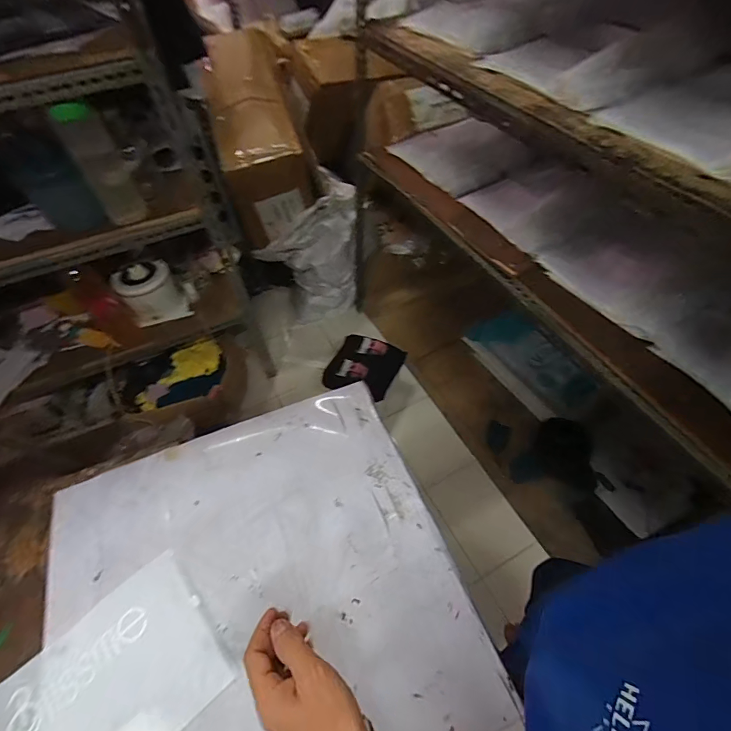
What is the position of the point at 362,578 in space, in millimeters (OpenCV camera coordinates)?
(-4, 250, 474)

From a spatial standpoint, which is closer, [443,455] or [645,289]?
[645,289]

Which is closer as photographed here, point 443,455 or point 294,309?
point 443,455

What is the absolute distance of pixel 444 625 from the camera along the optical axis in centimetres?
44.2

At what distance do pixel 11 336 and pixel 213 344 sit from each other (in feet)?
2.064

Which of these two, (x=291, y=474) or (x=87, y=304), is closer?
(x=291, y=474)

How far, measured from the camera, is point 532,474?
1.361 metres

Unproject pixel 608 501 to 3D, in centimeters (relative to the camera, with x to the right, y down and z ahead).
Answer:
(77.6, 43.4, 129.5)

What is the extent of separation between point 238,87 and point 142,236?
2.253 ft

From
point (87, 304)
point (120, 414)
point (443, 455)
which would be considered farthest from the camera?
point (443, 455)

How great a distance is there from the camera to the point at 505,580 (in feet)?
3.967

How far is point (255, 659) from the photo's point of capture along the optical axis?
0.342m

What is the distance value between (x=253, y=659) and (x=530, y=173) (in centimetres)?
131.2

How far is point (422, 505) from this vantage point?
0.523 metres

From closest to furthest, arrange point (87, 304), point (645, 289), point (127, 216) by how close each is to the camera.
point (645, 289) < point (127, 216) < point (87, 304)

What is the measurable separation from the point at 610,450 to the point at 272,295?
1.501 m

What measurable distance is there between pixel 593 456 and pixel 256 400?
125.8 centimetres

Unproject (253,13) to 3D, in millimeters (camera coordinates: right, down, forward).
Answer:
(-574, -1804, 2078)

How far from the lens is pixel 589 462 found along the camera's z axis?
1.357 meters

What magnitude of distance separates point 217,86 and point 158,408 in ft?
3.652

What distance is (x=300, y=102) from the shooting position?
1.695 m

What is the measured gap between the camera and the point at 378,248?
1753 mm

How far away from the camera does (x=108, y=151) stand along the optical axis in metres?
0.936
